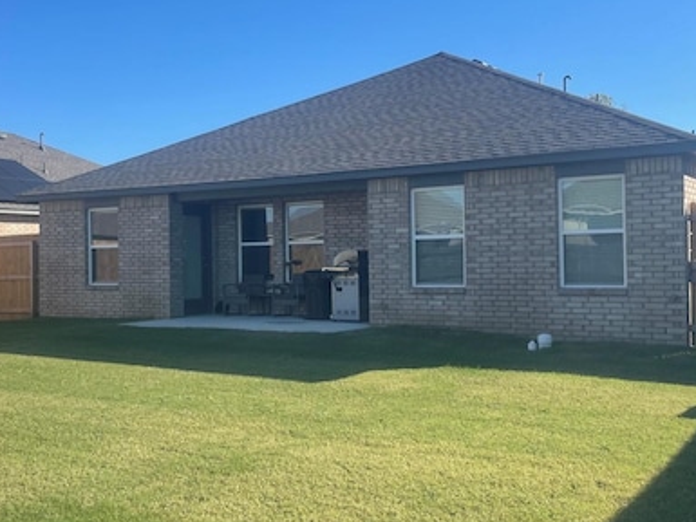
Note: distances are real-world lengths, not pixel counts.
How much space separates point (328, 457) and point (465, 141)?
9.13 meters

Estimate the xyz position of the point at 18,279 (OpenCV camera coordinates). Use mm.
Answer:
(-7900, 436, 19546)

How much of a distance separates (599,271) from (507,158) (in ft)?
7.23

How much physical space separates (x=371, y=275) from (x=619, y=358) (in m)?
4.94

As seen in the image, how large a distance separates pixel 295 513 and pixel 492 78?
13663 mm

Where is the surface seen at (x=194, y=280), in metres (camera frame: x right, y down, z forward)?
(-3.44, 0.45, 18.41)

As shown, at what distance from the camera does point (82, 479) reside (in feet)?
17.6

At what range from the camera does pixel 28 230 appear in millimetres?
25739

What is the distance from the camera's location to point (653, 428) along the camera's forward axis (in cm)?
681

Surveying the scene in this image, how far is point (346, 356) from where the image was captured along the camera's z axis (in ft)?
37.6

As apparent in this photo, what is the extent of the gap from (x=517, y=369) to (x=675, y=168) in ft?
13.1

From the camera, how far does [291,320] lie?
16.1 m

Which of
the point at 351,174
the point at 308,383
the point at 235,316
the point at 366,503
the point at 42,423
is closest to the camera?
the point at 366,503

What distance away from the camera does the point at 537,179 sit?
42.5 feet

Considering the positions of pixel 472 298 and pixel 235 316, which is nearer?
pixel 472 298

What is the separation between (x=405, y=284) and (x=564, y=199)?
3050 mm

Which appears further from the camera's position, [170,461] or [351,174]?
[351,174]

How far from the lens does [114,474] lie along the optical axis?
5.49 m

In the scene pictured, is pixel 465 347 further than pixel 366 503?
Yes

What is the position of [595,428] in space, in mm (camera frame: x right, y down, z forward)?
(1997, 1359, 6833)

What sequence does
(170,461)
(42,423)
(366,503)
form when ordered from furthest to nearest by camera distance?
(42,423)
(170,461)
(366,503)

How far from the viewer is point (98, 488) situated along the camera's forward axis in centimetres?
517

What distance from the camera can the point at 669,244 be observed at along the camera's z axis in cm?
1186
